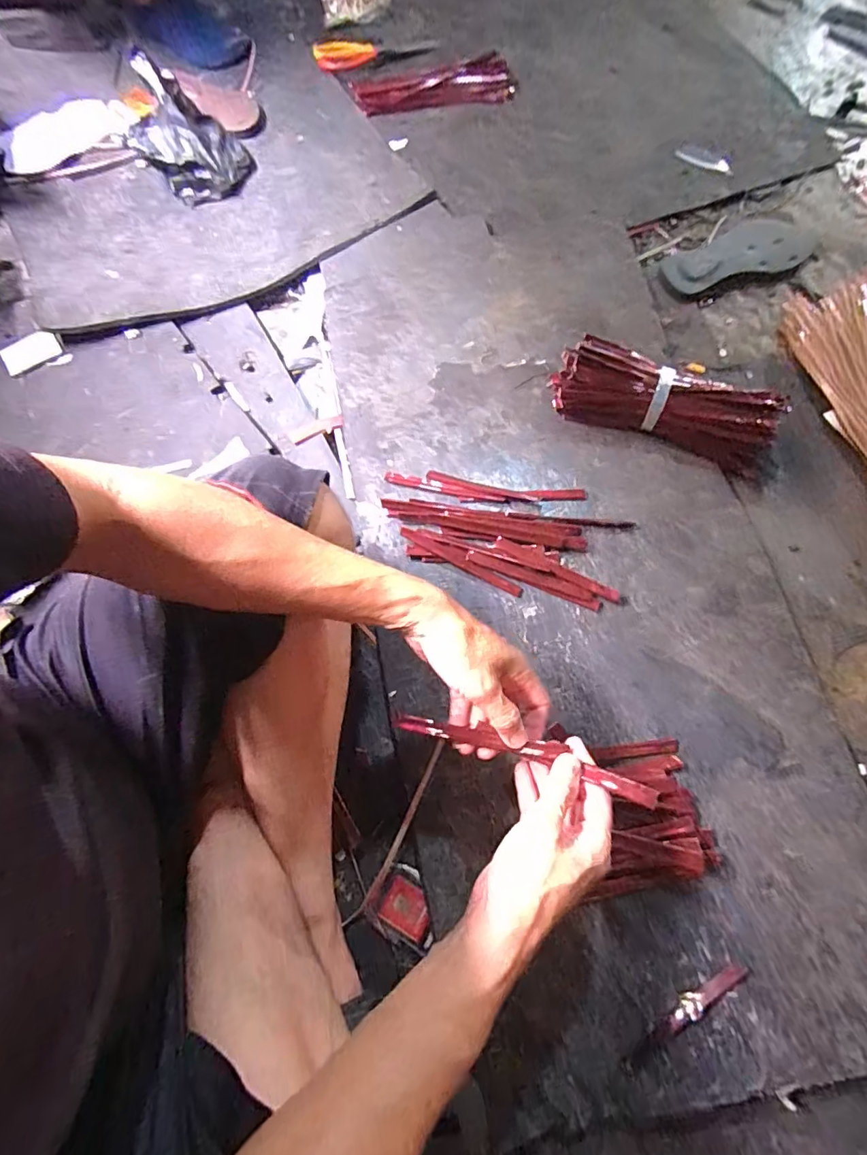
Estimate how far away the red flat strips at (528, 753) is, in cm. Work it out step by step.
Edges: (403, 716), (658, 798)
True span ≈ 21.2 cm
Apparent span = √((658 − 403)² + (798 − 716)²) = 268 px
Focal length ≈ 520 px
Depth = focal length × true span ÷ apparent span = 520 × 21.2 ÷ 268 = 41.1 cm
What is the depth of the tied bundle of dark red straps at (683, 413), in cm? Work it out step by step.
Edges: (553, 374), (771, 442)
True span ≈ 27.3 cm
Apparent span = √((771 − 553)² + (442 − 374)²) = 228 px
Depth = focal length × true span ÷ apparent span = 520 × 27.3 ÷ 228 = 62.3 cm
